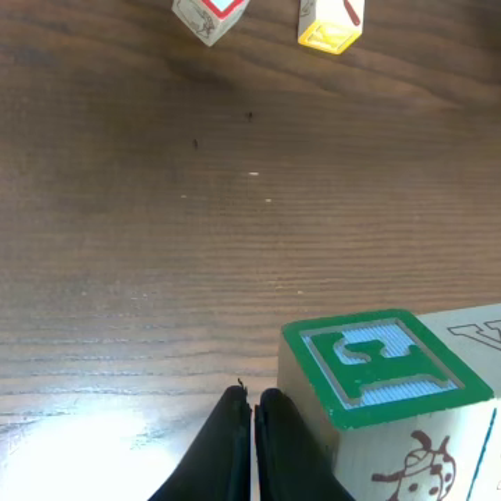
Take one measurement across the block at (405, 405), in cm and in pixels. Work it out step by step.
Physical size ≈ 3.3 cm
Opposite edges: (297, 405), (490, 405)
Size in the image = 490 - 297 = 193 px
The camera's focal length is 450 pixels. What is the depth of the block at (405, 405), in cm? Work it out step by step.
Distance from the camera = focal length · physical size / size in the image = 450 · 3.3 / 193 = 7.7 cm
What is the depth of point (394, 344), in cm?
8.7
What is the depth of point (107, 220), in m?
0.238
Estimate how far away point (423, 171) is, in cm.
30.4
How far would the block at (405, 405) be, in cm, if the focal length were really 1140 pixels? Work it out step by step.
Distance from the camera = focal length · physical size / size in the image = 1140 · 3.3 / 193 = 19.5 cm
